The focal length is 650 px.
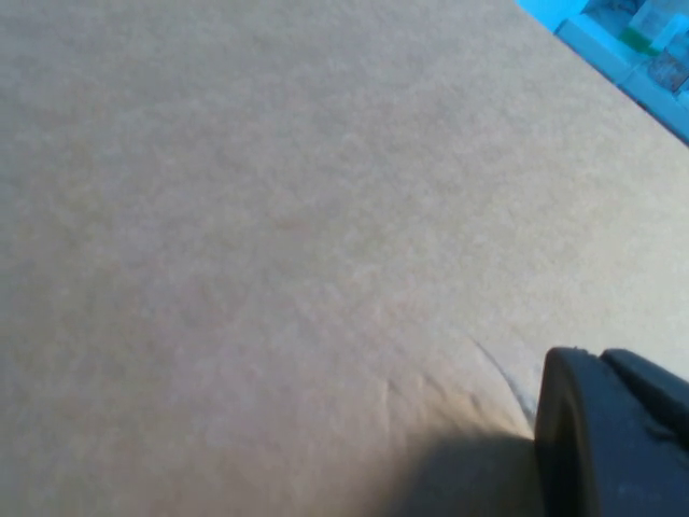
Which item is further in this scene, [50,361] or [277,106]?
[277,106]

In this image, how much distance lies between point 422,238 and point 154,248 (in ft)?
0.198

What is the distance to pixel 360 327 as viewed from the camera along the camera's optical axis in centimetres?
12.8

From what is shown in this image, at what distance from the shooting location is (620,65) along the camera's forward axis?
1.191 metres

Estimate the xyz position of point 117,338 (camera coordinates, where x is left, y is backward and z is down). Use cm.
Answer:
(3.7, -10.9, 1.2)

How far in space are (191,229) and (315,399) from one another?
42 mm

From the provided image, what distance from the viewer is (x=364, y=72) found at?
0.608 ft

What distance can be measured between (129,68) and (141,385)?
82 mm

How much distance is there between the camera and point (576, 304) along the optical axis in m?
0.155

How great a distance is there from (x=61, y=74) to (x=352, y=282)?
78 mm

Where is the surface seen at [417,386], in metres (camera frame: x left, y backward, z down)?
(-0.015, -0.125, 0.023)

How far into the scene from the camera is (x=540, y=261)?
6.29 inches

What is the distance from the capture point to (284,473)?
0.105m

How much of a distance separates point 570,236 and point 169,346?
108 millimetres

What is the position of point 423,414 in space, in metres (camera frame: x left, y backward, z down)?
(-0.016, -0.122, 0.028)

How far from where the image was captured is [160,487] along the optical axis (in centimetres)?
9.8

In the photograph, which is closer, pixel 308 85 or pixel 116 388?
pixel 116 388

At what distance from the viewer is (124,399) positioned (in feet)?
0.340

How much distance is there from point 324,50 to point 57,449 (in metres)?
0.131

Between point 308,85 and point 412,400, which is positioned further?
point 308,85

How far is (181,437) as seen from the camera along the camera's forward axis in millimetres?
103
